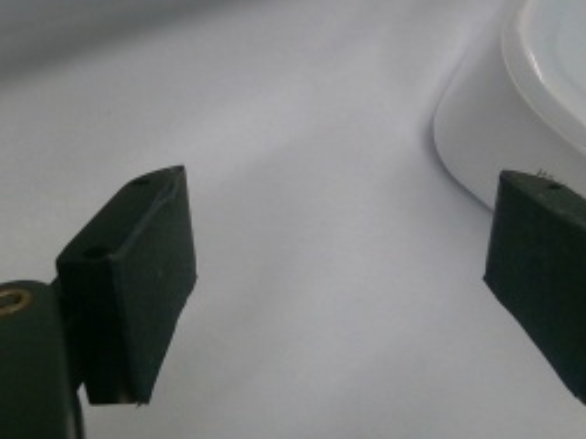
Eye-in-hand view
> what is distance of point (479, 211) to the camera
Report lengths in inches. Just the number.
8.1
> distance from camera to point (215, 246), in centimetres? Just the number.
16.6
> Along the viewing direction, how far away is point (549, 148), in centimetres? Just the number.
16.5
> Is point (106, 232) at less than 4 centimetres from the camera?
No.
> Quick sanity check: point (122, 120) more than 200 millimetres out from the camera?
No.
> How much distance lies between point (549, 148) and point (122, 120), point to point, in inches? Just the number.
5.7
